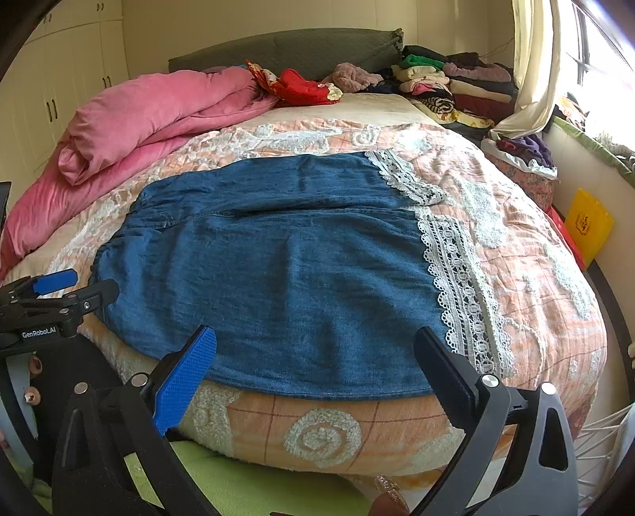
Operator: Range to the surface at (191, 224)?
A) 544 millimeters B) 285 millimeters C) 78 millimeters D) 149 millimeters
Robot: B
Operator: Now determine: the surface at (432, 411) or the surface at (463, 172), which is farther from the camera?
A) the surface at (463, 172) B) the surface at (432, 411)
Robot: A
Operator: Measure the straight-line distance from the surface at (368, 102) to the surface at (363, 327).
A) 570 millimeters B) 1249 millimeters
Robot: B
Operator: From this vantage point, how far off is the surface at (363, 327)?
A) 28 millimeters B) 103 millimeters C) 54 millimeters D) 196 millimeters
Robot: D
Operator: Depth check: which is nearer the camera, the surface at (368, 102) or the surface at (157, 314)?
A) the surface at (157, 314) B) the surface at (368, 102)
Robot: A
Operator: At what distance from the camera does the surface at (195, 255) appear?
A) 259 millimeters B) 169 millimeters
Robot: A
